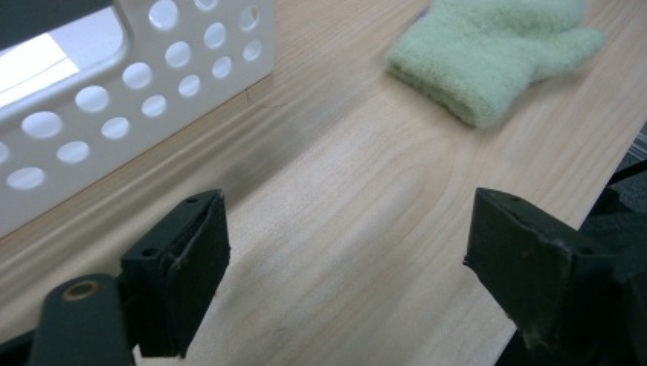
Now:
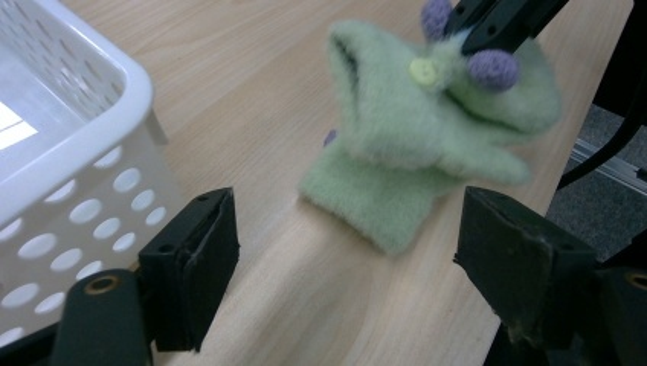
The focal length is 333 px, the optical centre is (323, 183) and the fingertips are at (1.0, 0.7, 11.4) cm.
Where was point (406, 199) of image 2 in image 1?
[504, 70]
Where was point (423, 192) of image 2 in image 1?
[522, 66]
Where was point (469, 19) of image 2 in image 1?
out of view
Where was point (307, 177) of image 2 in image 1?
[400, 44]
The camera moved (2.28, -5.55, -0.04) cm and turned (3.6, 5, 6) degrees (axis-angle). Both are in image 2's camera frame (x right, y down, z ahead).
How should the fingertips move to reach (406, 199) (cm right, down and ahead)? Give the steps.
Same point in image 1: (504, 70)
Lens distortion: small
Without the rotation = (504, 70) rotated by (-3.6, -5, -6) degrees = (454, 81)
Disparity in y = 81 - 199 = -118 px
Pixels from centre = 81 - 183 = -102 px
Depth = (focal length * move down - pixels from centre * move ahead) / disparity = (333 * (-5.55) - (-102) * (-0.04)) / (-118) = (-1848.15 - 4.08) / (-118) = -1852.23 / (-118) = 15.7 cm
Right of the camera = (x - centre x) * depth / focal length = (406 - 323) * 15.7 / 333 = 3.9 cm
Down from the camera = (y - centre y) * depth / focal length = (199 - 183) * 15.7 / 333 = 0.8 cm
From the fingertips = (right, down, depth) - fingertips = (3.9, 0.8, 15.7) - (1.0, 0.7, 11.4) = (2.9, 0.1, 4.3) cm
Between the fingers? no
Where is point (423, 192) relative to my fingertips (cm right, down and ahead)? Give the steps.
Same point in image 1: (522, 66)
Lens distortion: small
Without the rotation = (522, 66) rotated by (-3.6, -5, -6) degrees = (470, 76)
Disparity in y = 76 - 192 = -116 px
Pixels from centre = 76 - 183 = -107 px
Depth = (focal length * move down - pixels from centre * move ahead) / disparity = (333 * (-5.55) - (-107) * (-0.04)) / (-116) = (-1848.15 - 4.28) / (-116) = -1852.43 / (-116) = 16.0 cm
Right of the camera = (x - centre x) * depth / focal length = (423 - 323) * 16.0 / 333 = 4.8 cm
Down from the camera = (y - centre y) * depth / focal length = (192 - 183) * 16.0 / 333 = 0.4 cm
From the fingertips = (right, down, depth) - fingertips = (4.8, 0.4, 16.0) - (1.0, 0.7, 11.4) = (3.8, -0.3, 4.6) cm
Between the fingers? no
